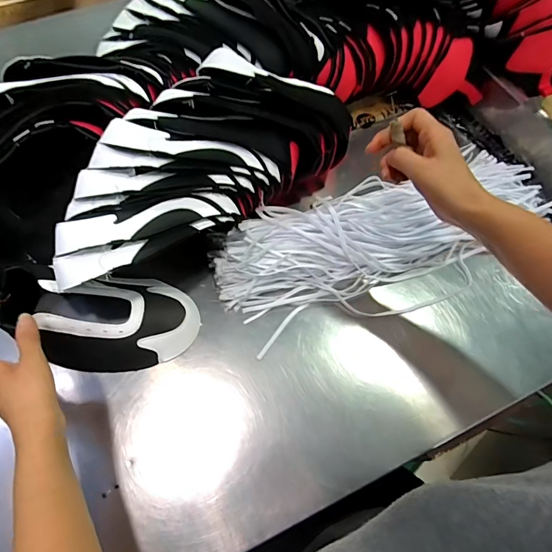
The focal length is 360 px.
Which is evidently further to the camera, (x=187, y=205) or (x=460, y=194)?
(x=187, y=205)

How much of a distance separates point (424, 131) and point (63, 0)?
594mm

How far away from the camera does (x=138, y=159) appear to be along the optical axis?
42.2cm

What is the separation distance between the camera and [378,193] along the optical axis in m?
0.58

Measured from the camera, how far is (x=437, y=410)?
1.520 ft

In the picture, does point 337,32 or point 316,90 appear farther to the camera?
point 337,32

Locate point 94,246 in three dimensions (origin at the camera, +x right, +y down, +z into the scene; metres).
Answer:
(-0.201, -0.031, 0.391)

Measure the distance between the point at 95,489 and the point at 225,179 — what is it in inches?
15.82

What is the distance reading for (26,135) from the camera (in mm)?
461

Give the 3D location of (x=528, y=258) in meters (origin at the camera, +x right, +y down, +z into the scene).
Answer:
(0.242, -0.015, 0.371)

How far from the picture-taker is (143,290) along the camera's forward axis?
0.47 meters

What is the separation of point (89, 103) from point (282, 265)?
331 millimetres

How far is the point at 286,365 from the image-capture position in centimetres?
47.2

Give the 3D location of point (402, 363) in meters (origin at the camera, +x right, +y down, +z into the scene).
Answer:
(0.166, 0.118, 0.490)

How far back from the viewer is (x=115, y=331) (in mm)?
431

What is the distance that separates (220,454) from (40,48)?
25.77 inches

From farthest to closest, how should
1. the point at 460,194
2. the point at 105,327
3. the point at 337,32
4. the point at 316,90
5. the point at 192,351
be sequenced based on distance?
the point at 337,32, the point at 316,90, the point at 192,351, the point at 105,327, the point at 460,194

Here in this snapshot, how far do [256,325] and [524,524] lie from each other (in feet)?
1.09

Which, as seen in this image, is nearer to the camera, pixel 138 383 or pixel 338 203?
pixel 138 383

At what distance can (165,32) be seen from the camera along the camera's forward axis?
1.717 feet

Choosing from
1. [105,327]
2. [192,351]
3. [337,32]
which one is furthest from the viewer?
[337,32]

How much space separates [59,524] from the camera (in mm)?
282

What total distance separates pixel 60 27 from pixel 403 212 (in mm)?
594
